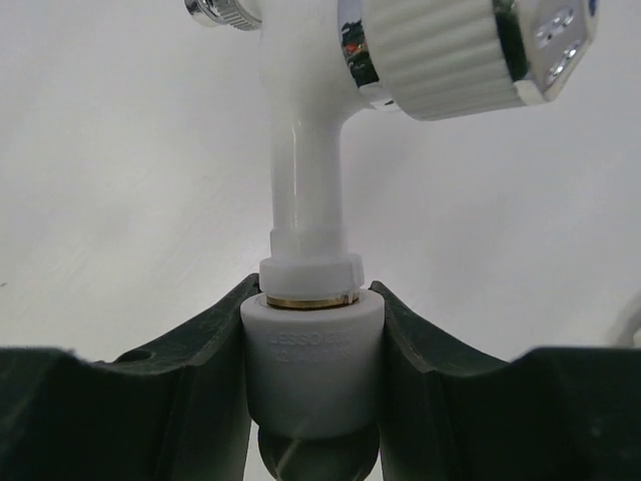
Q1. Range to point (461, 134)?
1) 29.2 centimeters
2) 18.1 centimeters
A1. 1) 29.2 centimeters

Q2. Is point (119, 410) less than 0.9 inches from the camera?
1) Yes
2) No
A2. 2) No

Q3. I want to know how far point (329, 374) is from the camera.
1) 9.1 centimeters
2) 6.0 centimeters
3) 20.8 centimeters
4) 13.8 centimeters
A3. 1) 9.1 centimeters

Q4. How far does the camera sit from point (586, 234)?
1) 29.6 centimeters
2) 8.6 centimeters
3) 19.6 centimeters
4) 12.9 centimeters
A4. 1) 29.6 centimeters

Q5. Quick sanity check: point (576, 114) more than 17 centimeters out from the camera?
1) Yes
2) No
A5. 1) Yes

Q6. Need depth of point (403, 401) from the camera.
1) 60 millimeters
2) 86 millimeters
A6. 2) 86 millimeters

